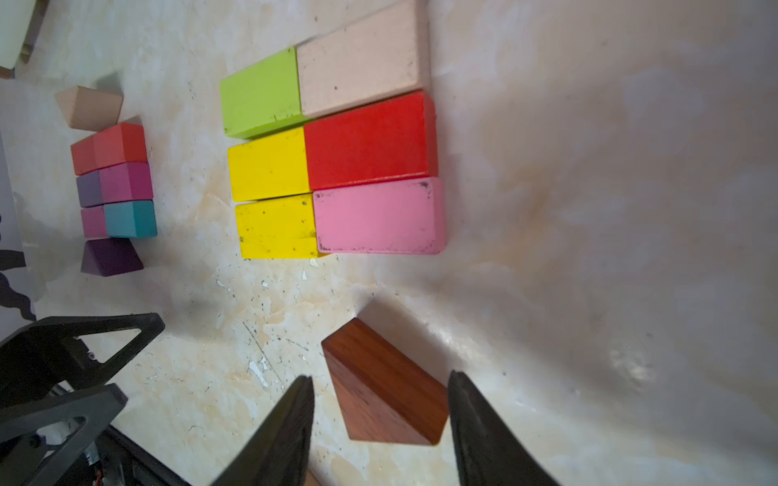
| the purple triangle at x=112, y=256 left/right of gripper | left |
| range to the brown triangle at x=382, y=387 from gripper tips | 2.2 centimetres |
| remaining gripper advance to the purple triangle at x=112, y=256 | 15.0 centimetres |
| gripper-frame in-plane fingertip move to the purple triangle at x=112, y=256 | left: 24.7 centimetres, then down: 4.1 centimetres |
